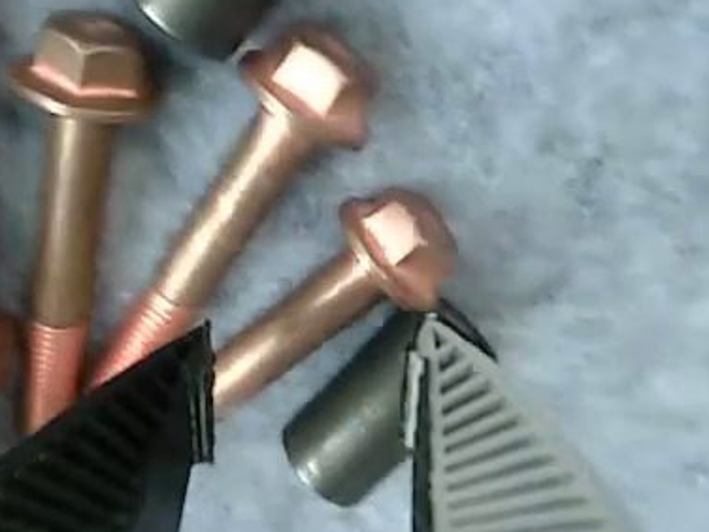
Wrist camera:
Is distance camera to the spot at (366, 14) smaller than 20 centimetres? yes
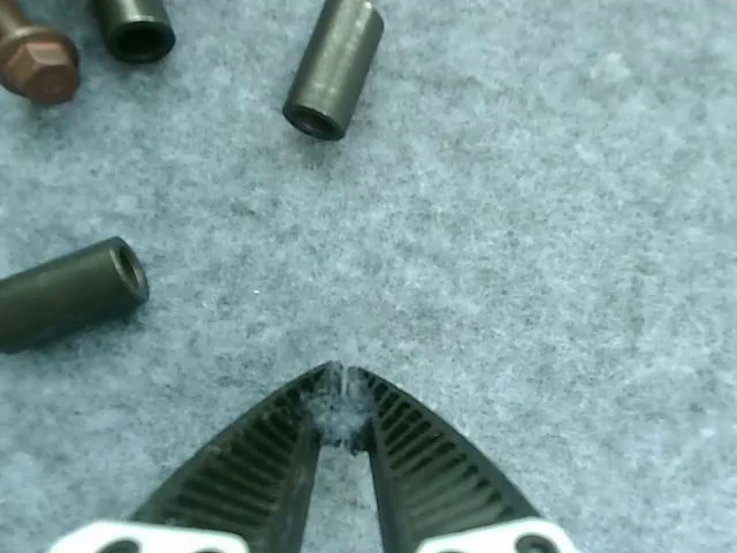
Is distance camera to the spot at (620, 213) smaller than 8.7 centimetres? no
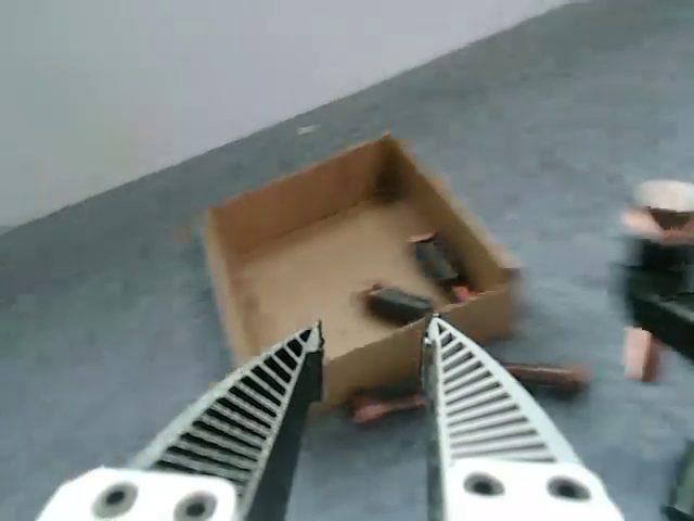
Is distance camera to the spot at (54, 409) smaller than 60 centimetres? yes
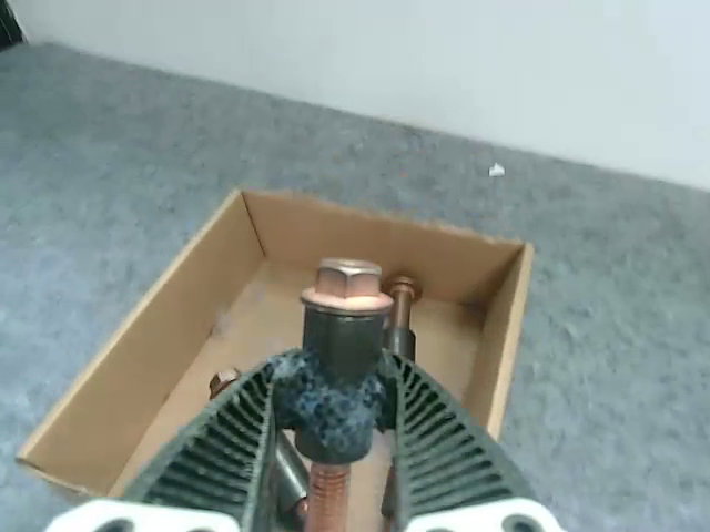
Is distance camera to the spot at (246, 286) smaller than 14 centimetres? no
